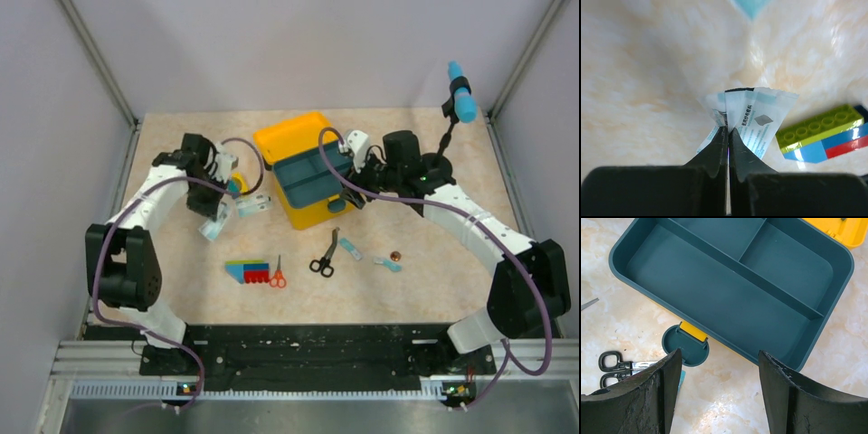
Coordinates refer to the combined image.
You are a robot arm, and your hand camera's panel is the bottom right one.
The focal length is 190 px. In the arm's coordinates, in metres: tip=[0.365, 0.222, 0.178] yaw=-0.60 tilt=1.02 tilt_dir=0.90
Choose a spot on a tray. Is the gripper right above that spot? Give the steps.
Tray: pixel (732, 285)
Where the gripper would land: (710, 355)
Gap right in the image ~ 0.018 m
Gap up in the image ~ 0.074 m
Image right, in the arm's axes = (cos(yaw), sin(yaw)) = (cos(-0.60), sin(-0.60)) = (0.825, -0.565)
Image up, in the arm's axes = (-sin(yaw), cos(yaw)) = (0.565, 0.825)
Move = gap right * image right + gap up * image up = 0.018 * (0.825, -0.565) + 0.074 * (0.565, 0.825) = (0.057, 0.051) m
New position = tip + move = (0.365, 0.222) + (0.057, 0.051) = (0.422, 0.273) m
Length of the move = sqrt(0.057**2 + 0.051**2) = 0.076 m
Lined up (within 0.02 m)? 0.076 >= 0.02, so no
